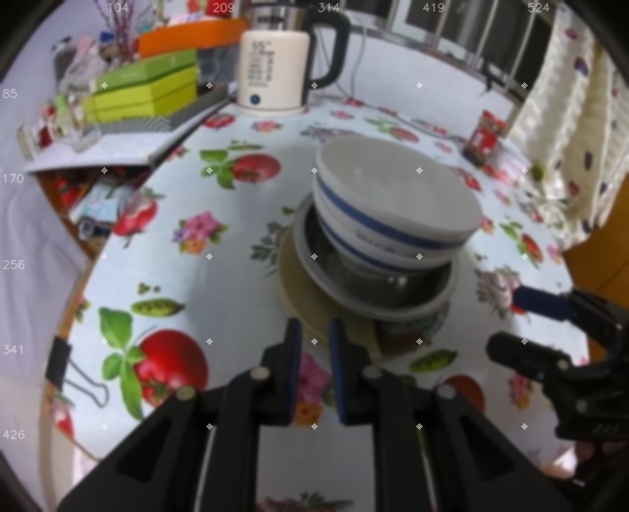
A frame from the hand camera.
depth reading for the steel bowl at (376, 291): 0.19 m.
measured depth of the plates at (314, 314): 0.16 m.
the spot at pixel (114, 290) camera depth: 0.17 m.
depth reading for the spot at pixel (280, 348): 0.10 m.
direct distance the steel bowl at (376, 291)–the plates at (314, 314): 0.06 m.
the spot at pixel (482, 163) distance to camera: 0.44 m.
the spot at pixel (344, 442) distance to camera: 0.14 m.
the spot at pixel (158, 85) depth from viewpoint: 0.28 m.
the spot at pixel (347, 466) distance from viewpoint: 0.13 m.
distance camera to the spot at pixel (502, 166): 0.42 m.
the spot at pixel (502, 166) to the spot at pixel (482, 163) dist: 0.06 m.
